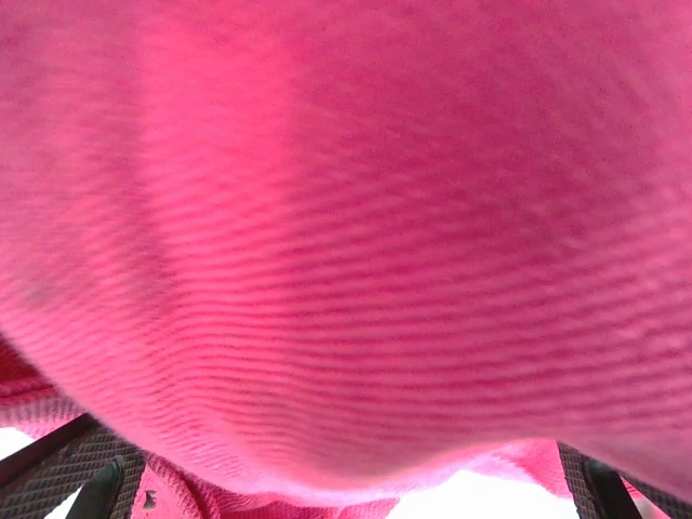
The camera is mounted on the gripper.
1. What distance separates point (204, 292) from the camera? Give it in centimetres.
6.9 cm.
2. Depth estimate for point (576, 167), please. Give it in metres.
0.055 m.
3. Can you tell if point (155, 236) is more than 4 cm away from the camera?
Yes.
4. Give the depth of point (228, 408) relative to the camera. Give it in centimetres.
7.2 cm.
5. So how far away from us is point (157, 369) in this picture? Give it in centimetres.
7.5 cm.
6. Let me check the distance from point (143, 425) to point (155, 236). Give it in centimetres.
3.8 cm.
